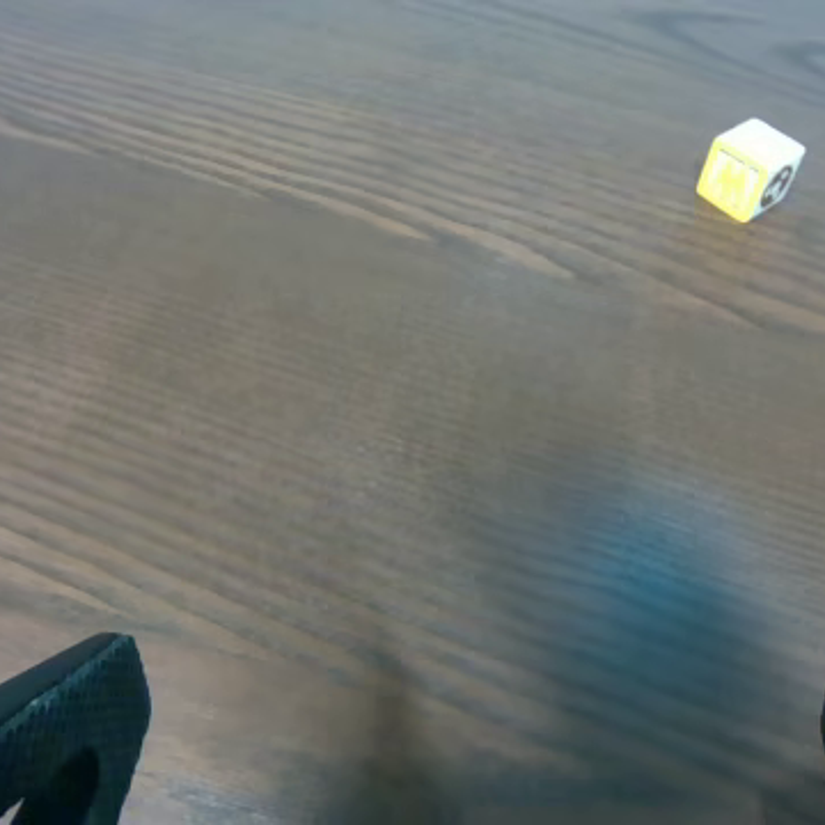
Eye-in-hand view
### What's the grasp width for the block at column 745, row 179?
4.0 centimeters.

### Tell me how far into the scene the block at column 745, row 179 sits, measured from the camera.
32.8 centimeters.

